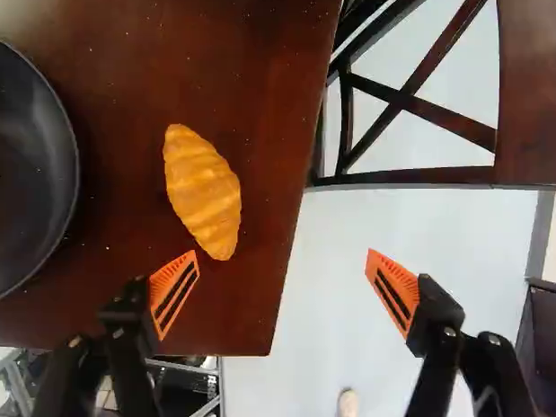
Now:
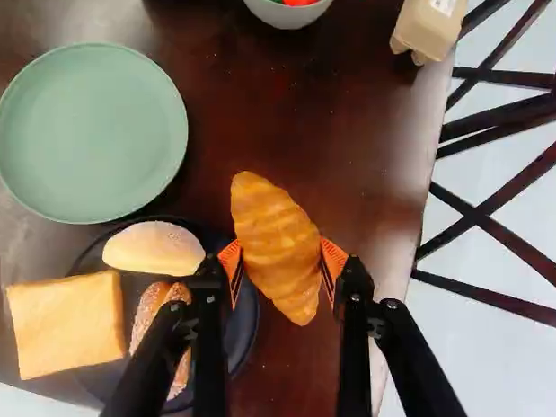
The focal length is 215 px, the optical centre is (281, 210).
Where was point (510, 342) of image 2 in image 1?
[441, 267]
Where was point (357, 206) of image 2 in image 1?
[240, 30]
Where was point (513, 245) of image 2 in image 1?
[436, 116]
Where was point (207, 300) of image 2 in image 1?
on the gripper
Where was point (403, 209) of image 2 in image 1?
[305, 45]
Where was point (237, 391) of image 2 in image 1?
[70, 286]
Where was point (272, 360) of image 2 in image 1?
[122, 241]
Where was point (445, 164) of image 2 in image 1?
hidden
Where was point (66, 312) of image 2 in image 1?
out of view
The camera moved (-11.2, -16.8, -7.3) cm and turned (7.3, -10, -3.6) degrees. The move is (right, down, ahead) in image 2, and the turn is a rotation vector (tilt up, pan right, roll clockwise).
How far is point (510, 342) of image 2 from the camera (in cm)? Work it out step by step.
Match in image 1: (441, 267)
Lens distortion: too large to triangulate
Depth by eye ~ 115.1 cm
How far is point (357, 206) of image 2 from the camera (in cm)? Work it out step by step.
Match in image 1: (240, 30)
Lens distortion: small
Corrected for the turn = (240, 30) rotated by (-7.3, 10, 3.6) degrees = (289, 73)
Shift in y = 73 - 206 = -133 px
Pixels from centre = 73 - 210 = -137 px
Depth = (focal length * move down - pixels from centre * move ahead) / shift = (215 * (-16.8) - (-137) * (-7.3)) / (-133) = (-3612 - 1000.1) / (-133) = -4612.1 / (-133) = 34.7 cm
